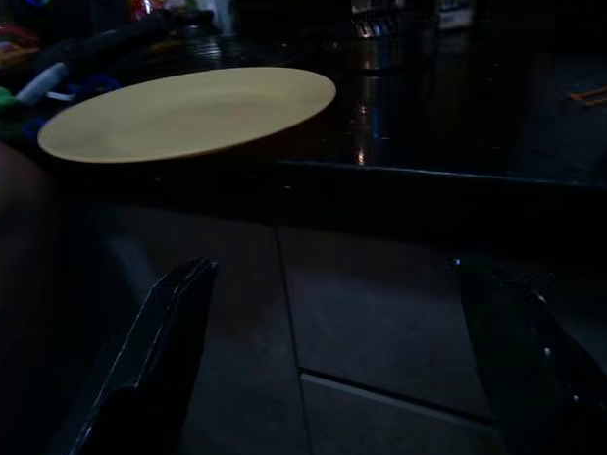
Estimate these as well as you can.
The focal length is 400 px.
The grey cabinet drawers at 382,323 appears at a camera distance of 313 millimeters.
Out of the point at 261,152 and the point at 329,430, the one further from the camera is the point at 329,430.
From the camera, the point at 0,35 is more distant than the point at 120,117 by 360 millimeters.
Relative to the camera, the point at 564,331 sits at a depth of 72 millimeters.
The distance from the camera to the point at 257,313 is 365 millimeters.
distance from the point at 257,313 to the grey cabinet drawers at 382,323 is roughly 117 millimeters
